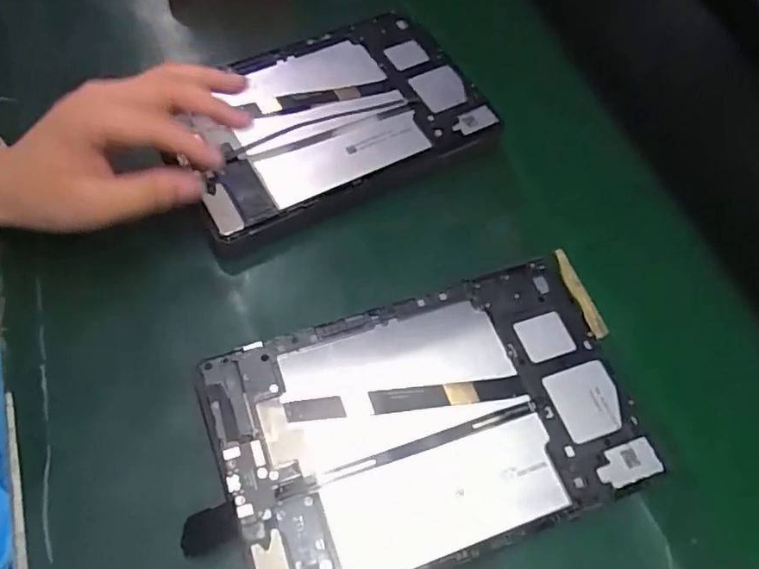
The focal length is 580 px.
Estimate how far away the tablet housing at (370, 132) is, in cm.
44.4
